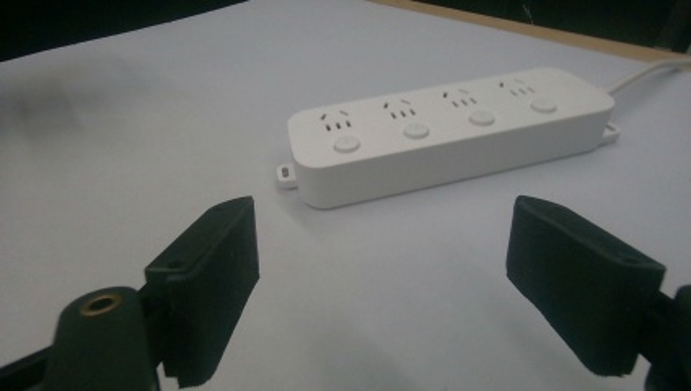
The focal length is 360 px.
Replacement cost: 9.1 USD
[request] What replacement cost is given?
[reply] The replacement cost given is 9.1 USD.
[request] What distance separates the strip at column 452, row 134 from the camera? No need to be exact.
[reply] 203 mm
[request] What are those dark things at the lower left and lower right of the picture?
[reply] They look like the two fingers of a gripper.
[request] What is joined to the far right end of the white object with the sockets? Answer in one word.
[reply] Cord
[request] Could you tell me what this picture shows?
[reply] A white power strip with four outlets and four round buttons lies on a pale surface, with two dark gripper fingers in the foreground.
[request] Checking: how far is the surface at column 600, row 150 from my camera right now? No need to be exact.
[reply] 233 mm
